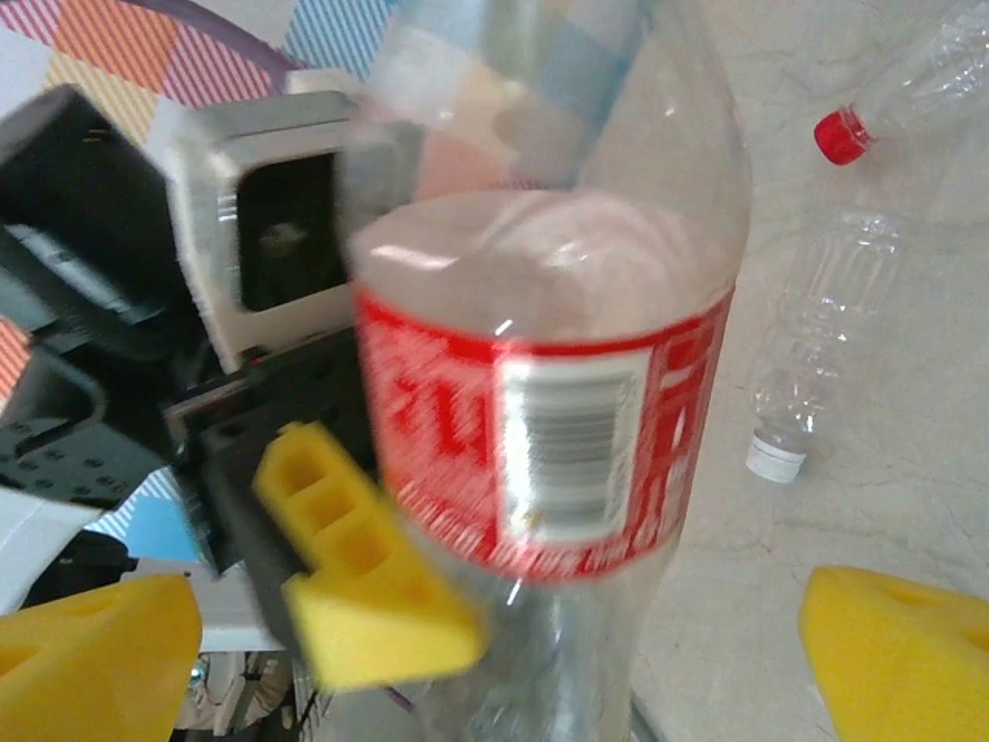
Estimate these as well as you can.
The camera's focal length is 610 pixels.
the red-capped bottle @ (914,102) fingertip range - 40 cm
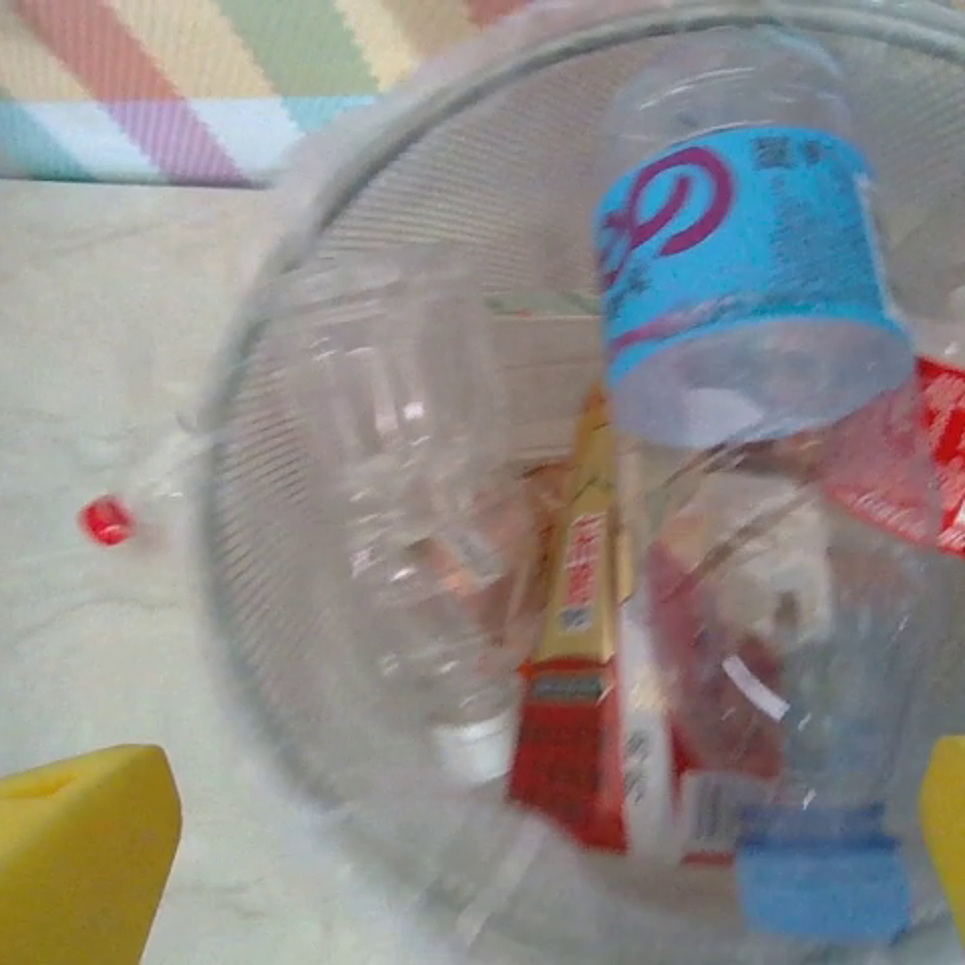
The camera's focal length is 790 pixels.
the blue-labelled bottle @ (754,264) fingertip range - 11 cm
